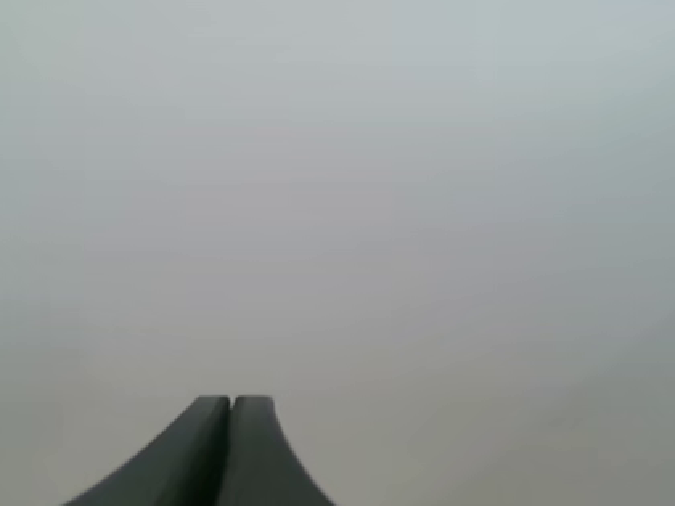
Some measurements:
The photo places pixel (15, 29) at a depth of 51 cm.
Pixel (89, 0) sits 51 cm from the camera.
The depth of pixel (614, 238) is 56 cm.
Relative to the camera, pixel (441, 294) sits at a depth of 56 cm.
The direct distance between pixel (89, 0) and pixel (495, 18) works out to 34 cm.
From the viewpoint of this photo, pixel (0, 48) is 51 cm away.
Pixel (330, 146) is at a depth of 54 cm.
